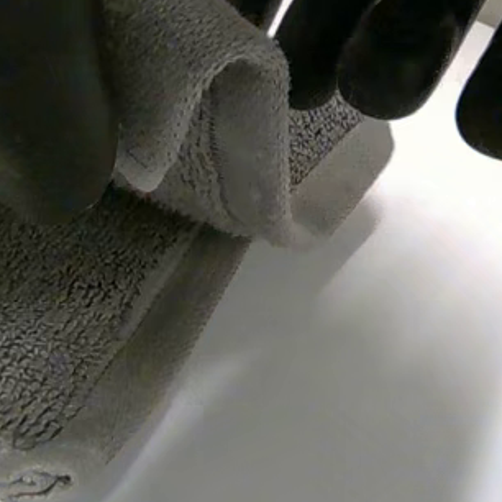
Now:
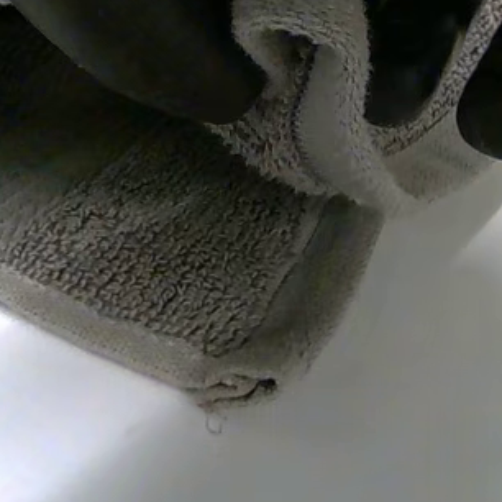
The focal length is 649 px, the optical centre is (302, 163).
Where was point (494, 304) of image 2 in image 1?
[319, 374]
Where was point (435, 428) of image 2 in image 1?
out of view
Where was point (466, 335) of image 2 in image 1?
[286, 407]
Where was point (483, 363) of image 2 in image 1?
[298, 434]
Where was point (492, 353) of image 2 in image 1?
[309, 424]
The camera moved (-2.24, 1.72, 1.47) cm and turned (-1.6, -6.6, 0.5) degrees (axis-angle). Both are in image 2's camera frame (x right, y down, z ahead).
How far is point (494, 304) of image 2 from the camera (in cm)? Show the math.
Same point in image 1: (319, 374)
Lens distortion: small
With the camera's turn undone = (319, 374) rotated by (1.6, 6.6, -0.5) degrees = (396, 356)
Parallax in x = 396 - 494 = -98 px
Pixels from centre = 396 - 302 = 94 px
Depth = (focal length * move right - pixels from centre * move ahead) / parallax = (649 * (-2.24) - 94 * 1.47) / (-98) = (-1453.76 - 138.18) / (-98) = -1591.94 / (-98) = 16.2 cm
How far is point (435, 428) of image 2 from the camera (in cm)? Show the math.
Same point in image 1: out of view, so can't triangulate
Estimated depth ~ 12.6 cm
